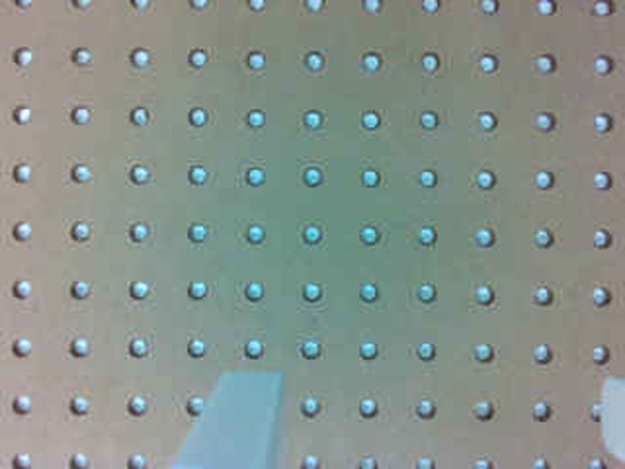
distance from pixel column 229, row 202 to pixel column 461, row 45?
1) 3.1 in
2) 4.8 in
2

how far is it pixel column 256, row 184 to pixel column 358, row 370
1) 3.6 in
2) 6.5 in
1

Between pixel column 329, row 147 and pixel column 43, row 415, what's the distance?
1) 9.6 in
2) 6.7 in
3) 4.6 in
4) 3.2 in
2

